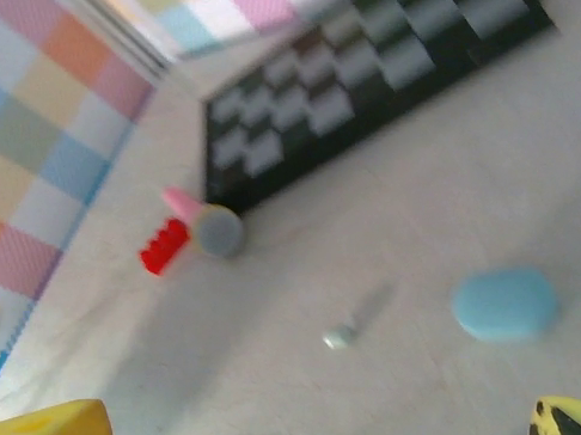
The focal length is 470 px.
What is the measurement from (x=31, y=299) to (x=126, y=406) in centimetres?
37.9

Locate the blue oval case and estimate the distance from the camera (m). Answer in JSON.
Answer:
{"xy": [506, 304], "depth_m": 0.272}

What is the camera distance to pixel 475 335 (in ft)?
0.93

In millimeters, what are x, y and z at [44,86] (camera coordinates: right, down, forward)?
(-389, -207, 771)

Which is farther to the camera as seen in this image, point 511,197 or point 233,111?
point 233,111

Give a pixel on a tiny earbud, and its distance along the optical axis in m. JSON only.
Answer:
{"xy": [338, 337], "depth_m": 0.346}

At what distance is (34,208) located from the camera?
75.7 cm

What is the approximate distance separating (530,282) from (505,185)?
95mm

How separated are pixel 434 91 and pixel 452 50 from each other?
3.6 cm

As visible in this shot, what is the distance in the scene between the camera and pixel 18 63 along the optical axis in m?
0.74

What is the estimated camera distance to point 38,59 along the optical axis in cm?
76.5

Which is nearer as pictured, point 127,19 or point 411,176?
point 411,176

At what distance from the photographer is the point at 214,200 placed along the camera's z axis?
486mm

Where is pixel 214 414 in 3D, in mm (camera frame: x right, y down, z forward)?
(-65, 169, 395)

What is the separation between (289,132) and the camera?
0.47 m

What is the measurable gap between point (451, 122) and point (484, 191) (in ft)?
0.27

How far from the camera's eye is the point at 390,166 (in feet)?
1.38

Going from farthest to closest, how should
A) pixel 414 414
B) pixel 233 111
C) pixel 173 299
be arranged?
pixel 233 111
pixel 173 299
pixel 414 414

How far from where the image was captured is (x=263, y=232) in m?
0.48
